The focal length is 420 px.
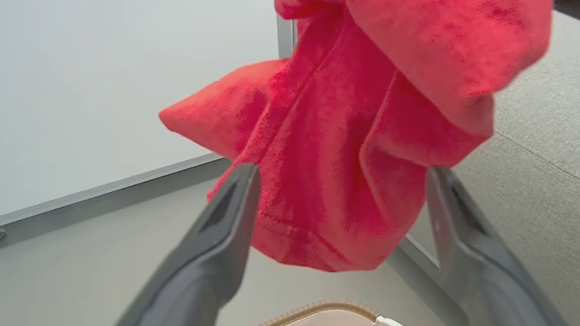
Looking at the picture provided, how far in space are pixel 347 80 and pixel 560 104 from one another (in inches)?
17.64

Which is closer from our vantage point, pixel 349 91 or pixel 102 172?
pixel 349 91

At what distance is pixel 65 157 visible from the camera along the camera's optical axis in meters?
0.76

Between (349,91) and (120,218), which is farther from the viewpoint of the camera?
(120,218)

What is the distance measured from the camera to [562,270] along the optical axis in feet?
1.29

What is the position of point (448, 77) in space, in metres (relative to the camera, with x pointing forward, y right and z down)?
(0.085, 0.033, -0.018)

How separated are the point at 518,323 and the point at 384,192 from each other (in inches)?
2.93

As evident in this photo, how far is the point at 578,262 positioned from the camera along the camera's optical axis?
1.247ft

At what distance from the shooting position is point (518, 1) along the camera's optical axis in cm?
7.8

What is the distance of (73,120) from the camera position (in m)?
0.74

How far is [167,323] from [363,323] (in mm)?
452

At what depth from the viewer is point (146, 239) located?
806 mm

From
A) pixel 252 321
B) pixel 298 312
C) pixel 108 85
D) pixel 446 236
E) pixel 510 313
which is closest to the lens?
pixel 510 313

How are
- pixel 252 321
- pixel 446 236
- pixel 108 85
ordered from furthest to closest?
pixel 108 85, pixel 252 321, pixel 446 236

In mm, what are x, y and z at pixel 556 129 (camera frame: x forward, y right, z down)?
(430, 294, -37)

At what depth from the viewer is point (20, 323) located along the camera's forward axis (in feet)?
2.19

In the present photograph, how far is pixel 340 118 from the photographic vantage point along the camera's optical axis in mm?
132

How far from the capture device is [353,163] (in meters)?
0.14

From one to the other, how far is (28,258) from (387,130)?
2.773 feet

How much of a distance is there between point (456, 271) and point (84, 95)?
76.1 centimetres

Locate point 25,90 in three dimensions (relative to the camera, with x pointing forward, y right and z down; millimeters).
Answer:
(682, -414, -114)

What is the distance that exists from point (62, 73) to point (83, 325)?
39.7 centimetres

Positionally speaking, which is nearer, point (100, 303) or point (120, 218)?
point (100, 303)
